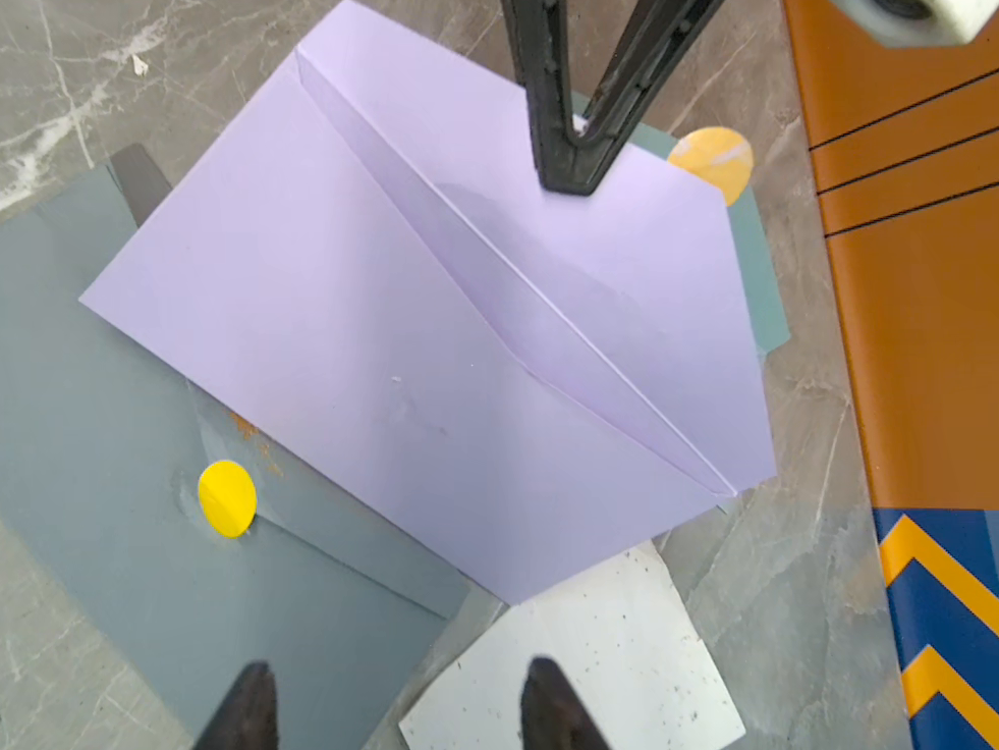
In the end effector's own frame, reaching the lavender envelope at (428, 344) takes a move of 7 millimeters right, 22 millimeters down and 132 millimeters forward.
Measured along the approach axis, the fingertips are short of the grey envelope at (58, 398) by 131 millimeters.
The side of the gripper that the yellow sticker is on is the left.
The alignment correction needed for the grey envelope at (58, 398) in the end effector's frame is 118 millimeters left and 42 millimeters down.
